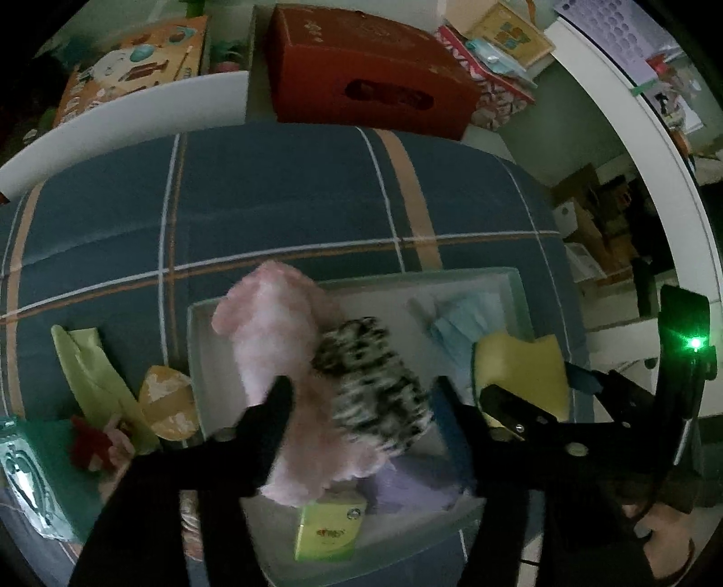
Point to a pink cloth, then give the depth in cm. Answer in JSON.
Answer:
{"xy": [271, 325], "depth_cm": 13.7}

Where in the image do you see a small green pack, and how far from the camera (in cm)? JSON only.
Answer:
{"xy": [328, 526], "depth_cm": 15.4}

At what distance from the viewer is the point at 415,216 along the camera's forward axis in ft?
0.852

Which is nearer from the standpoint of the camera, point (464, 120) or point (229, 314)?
point (229, 314)

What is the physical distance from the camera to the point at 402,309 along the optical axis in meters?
0.230

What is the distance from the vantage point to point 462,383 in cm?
23.9

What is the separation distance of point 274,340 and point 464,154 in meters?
0.348

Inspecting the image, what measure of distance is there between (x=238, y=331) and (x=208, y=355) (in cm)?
5.0

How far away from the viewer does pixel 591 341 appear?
43.7 cm

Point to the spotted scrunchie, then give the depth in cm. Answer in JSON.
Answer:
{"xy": [371, 384], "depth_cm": 14.1}

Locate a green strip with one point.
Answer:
[91, 375]

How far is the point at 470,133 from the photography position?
467 mm

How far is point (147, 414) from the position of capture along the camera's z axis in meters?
0.137

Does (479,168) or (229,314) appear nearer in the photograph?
(229,314)

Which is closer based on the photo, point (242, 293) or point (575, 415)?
point (242, 293)

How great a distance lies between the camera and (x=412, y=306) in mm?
235

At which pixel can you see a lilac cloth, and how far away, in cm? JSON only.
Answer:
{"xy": [407, 495], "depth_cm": 17.8}

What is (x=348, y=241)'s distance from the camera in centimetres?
23.0

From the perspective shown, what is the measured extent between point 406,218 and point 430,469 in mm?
224

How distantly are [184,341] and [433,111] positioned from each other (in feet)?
1.516

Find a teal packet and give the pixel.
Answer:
(32, 470)

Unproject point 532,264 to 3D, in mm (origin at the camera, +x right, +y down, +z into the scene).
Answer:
(225, -61, 311)

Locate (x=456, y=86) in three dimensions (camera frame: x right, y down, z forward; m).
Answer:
(0.154, -0.359, 0.318)
